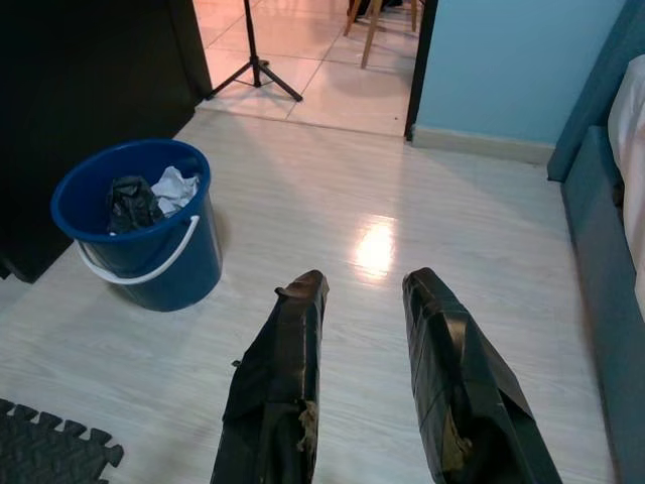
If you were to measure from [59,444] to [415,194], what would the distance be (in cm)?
93.4

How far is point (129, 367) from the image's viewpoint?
2.653 ft

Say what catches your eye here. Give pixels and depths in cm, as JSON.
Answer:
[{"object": "dark foam mat", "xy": [49, 444], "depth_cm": 70.8}]

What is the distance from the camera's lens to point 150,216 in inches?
31.33

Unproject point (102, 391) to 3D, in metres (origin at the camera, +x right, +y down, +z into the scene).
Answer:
(-0.412, 0.284, 0.776)

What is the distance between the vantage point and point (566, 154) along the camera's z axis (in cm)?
106.5

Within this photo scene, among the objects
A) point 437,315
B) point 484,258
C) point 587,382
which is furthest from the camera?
point 484,258

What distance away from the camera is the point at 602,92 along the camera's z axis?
3.073ft

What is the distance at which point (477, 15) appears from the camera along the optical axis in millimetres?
975

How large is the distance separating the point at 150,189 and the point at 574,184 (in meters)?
0.985

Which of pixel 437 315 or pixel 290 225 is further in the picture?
pixel 290 225

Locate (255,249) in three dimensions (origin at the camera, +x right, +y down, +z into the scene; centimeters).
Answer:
(-16.0, 2.4, 99.3)

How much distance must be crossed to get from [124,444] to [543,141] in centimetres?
121.6

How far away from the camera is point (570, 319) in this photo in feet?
2.809

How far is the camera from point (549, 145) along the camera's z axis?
3.759 feet

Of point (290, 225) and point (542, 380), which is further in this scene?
point (290, 225)

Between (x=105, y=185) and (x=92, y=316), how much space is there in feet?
0.922

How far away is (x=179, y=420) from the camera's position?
2.419 feet
